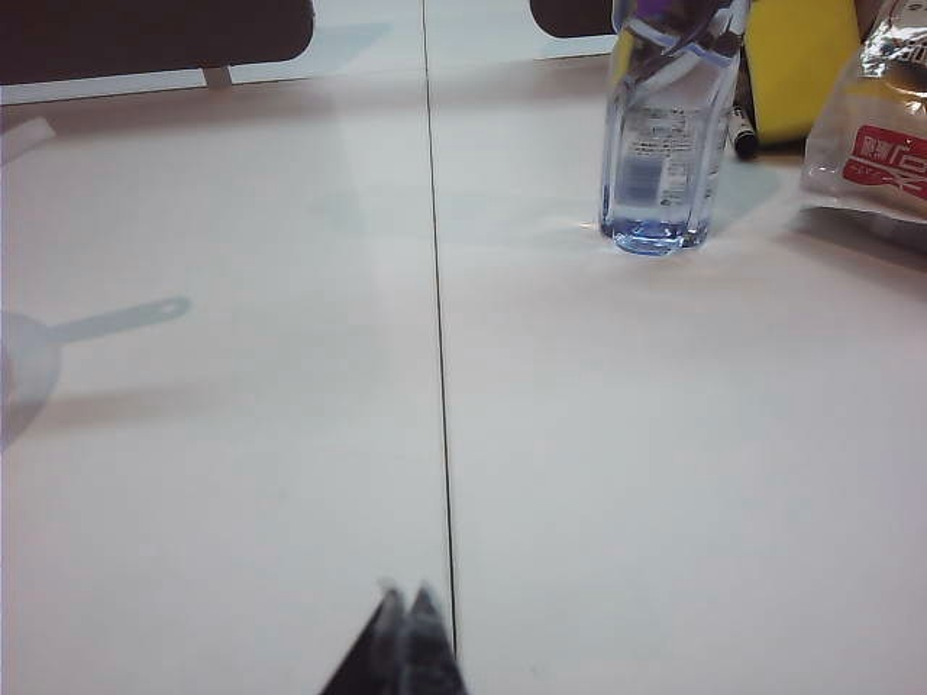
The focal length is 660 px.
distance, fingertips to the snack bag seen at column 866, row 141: 0.339 m
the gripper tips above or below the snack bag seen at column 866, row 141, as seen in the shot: below
